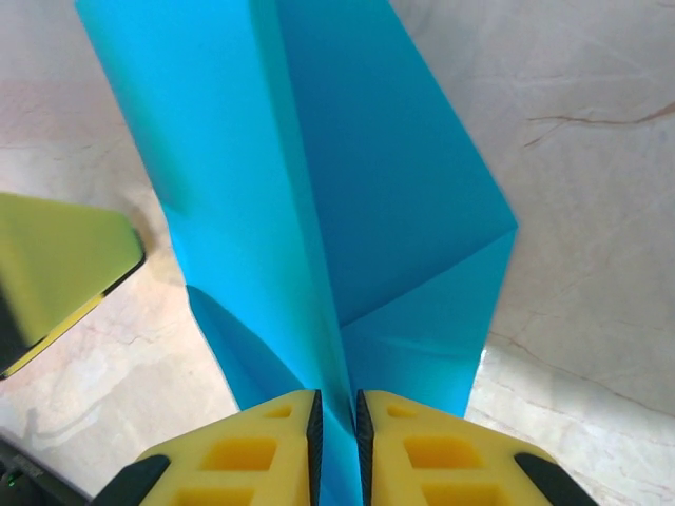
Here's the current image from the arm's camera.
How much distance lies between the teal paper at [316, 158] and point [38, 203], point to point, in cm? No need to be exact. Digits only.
7
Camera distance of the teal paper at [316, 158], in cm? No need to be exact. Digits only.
10
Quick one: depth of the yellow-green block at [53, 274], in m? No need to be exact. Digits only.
0.09
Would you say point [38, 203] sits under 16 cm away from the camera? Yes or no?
yes
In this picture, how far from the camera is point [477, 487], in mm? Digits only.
55
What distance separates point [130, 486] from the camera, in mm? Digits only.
55
